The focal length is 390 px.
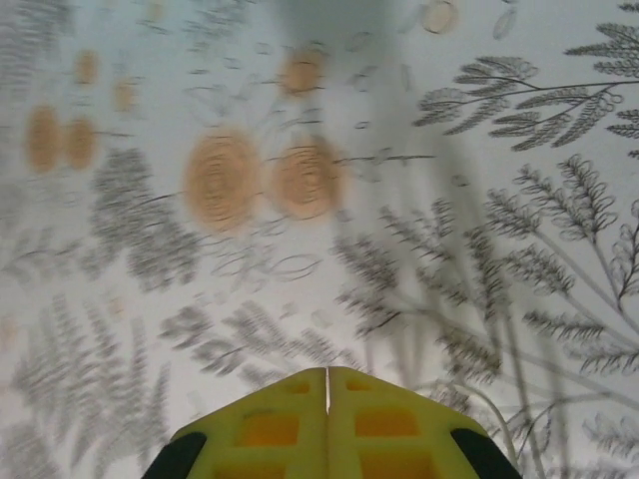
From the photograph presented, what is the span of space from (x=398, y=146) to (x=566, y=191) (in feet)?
0.16

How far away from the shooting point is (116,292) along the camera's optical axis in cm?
19.5

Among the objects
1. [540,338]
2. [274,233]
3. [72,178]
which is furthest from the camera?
[72,178]

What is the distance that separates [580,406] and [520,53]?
0.09 metres

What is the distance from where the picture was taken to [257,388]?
0.495 ft

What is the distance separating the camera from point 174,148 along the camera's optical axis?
17.1cm

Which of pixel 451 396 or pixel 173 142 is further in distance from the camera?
pixel 173 142

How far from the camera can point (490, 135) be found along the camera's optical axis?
4.22 inches

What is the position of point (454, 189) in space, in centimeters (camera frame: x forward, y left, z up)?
(11.2, -3.8, 1.4)

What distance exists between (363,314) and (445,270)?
3.0cm

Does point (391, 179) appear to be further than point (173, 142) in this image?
No

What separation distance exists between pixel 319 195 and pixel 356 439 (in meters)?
0.09

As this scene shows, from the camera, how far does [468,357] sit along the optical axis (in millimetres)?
112

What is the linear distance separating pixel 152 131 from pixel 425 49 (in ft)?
0.41

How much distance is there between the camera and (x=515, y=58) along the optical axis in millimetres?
104

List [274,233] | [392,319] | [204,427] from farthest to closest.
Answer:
1. [274,233]
2. [392,319]
3. [204,427]

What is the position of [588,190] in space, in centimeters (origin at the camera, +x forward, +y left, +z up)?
(9.6, -6.6, 1.2)

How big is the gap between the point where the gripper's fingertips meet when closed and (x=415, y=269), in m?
0.05

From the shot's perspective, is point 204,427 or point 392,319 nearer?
point 204,427

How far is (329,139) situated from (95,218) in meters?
0.14

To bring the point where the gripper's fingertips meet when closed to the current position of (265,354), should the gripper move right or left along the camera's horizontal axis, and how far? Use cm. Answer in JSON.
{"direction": "left", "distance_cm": 2.3}

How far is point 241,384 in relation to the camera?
155 mm

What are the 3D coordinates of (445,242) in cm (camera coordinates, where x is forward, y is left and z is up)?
(11.4, -3.6, -0.1)

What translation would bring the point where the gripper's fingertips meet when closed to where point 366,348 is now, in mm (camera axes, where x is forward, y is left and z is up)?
(34, -13, 0)

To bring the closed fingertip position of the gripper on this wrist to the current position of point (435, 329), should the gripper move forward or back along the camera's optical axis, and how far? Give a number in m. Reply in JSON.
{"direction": "forward", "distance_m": 0.023}

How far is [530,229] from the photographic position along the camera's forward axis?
10.3cm

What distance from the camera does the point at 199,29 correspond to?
0.16m
